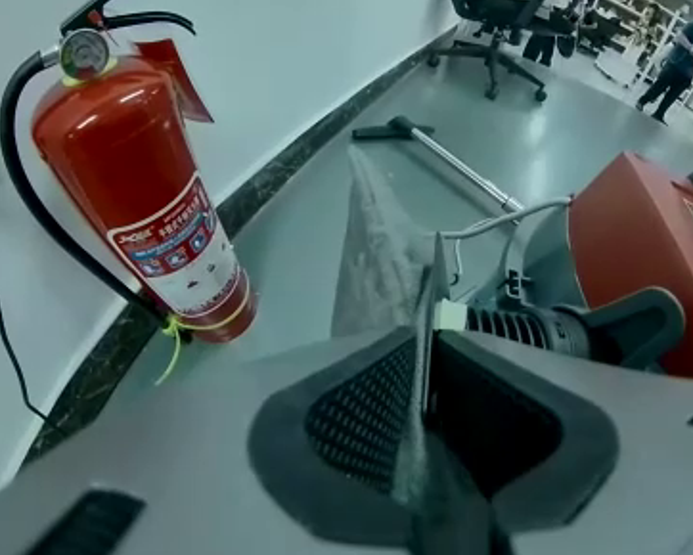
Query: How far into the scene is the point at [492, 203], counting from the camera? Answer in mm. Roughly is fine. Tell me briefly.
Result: The depth of the point at [492, 203] is 664 millimetres.
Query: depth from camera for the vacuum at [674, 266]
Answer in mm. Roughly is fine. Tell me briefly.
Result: The vacuum at [674, 266] is at a depth of 84 millimetres.
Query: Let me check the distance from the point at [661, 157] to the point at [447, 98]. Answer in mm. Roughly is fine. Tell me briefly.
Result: The 3D distance between the point at [661, 157] and the point at [447, 98] comes to 1539 millimetres.
